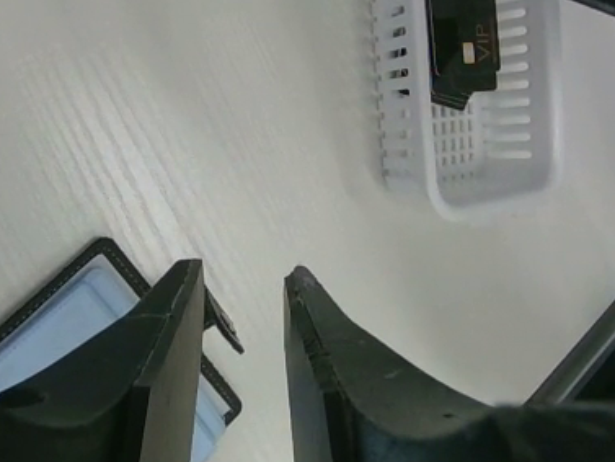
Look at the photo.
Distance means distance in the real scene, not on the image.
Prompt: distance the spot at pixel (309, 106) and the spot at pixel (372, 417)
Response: approx. 24.8 cm

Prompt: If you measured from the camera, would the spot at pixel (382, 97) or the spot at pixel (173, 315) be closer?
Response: the spot at pixel (173, 315)

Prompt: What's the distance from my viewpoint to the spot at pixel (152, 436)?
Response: approx. 7.7 cm

